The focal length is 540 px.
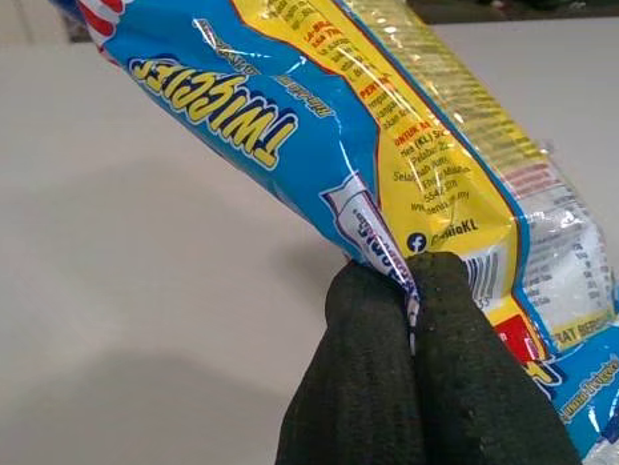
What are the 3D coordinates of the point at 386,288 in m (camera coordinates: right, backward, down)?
(0.013, -0.089, 0.009)

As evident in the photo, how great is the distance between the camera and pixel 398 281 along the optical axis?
8.7 centimetres

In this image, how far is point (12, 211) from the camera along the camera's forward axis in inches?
12.26

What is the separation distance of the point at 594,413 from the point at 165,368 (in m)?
0.156

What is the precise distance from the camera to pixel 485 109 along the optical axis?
0.137 meters

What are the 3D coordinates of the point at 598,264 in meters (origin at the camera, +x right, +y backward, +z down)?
(0.071, -0.126, 0.008)

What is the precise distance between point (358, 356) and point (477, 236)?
5.3cm

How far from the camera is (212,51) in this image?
0.104 m

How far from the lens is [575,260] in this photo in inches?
4.87

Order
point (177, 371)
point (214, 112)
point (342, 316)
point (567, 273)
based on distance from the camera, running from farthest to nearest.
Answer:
point (177, 371) → point (567, 273) → point (214, 112) → point (342, 316)

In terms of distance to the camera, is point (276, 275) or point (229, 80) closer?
point (229, 80)

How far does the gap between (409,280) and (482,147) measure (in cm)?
5.1

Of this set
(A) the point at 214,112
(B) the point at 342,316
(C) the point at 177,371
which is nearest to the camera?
(B) the point at 342,316

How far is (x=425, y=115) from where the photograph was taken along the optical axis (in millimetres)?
118

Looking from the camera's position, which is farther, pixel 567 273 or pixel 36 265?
pixel 36 265

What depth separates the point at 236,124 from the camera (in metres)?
0.099

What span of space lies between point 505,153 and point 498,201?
0.064 feet

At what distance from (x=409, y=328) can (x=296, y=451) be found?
2.6 centimetres

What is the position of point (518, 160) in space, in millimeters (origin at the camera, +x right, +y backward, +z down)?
(51, -129, -18)

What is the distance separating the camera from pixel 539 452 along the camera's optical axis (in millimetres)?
57

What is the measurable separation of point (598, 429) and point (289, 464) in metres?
0.080

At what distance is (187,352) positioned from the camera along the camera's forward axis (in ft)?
0.722

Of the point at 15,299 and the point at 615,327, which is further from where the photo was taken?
the point at 15,299
